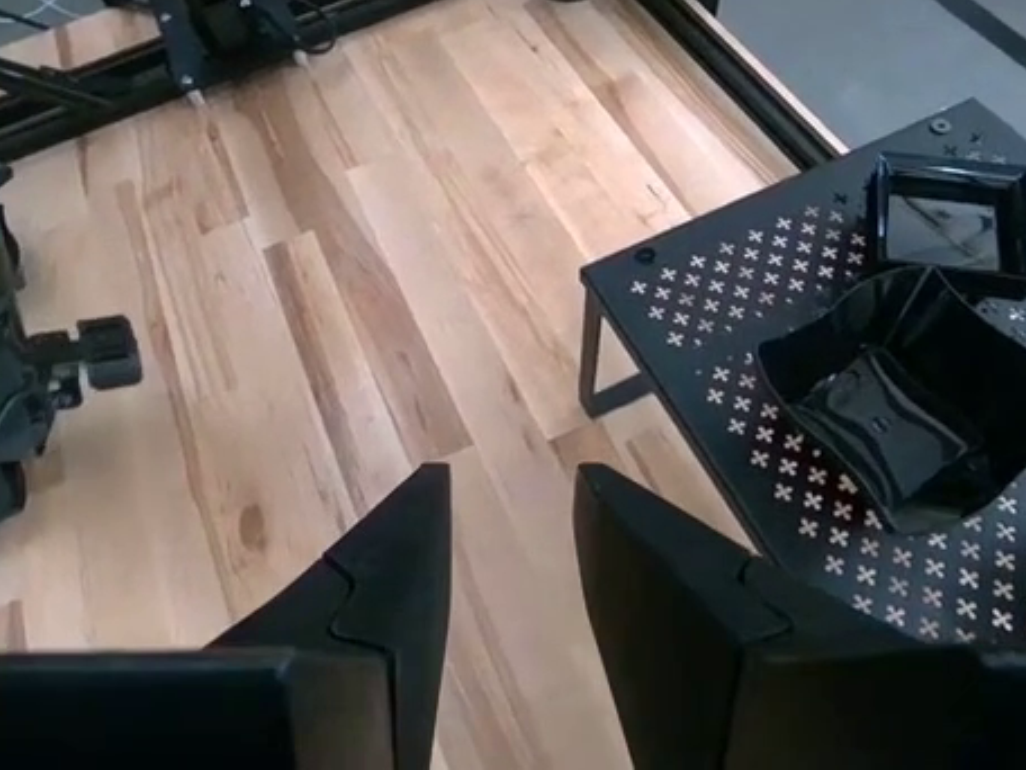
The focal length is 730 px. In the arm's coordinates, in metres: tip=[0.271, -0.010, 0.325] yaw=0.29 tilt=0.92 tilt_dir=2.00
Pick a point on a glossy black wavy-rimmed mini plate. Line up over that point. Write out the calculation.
Glossy black wavy-rimmed mini plate: pixel (925, 399)
Spot straight below the gripper: (585, 719)
Error right in the image ≈ 0.151 m
Error up in the image ≈ 0.099 m
Image right, in the arm's axes = (cos(yaw), sin(yaw)) = (cos(0.29), sin(0.29)) = (0.958, 0.286)
Image up, in the arm's axes = (-sin(yaw), cos(yaw)) = (-0.286, 0.958)
Move = error right · image right + error up · image up = 0.151 · (0.958, 0.286) + 0.099 · (-0.286, 0.958) = (0.116, 0.138) m
New position = tip + move = (0.271, -0.010) + (0.116, 0.138) = (0.387, 0.128) m
Distance to move = √(0.116² + 0.138²) = 0.180 m
Lined up before the move (within 0.02 m)? 0.180 ≥ 0.02, so no
